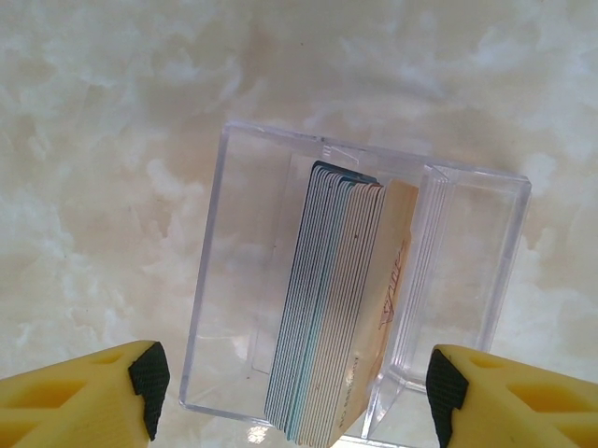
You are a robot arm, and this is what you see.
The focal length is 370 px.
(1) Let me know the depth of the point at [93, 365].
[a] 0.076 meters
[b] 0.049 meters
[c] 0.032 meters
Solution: [a]
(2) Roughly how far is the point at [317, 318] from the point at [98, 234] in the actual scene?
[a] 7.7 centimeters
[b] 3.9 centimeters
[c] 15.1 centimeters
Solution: [c]
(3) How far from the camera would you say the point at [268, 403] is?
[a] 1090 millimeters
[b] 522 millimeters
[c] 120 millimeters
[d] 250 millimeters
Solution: [c]
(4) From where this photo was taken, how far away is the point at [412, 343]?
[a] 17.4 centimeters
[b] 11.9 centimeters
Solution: [a]
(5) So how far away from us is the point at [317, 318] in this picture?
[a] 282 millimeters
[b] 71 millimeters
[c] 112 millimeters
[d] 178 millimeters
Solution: [c]
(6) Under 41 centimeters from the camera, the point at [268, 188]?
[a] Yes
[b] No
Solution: [a]
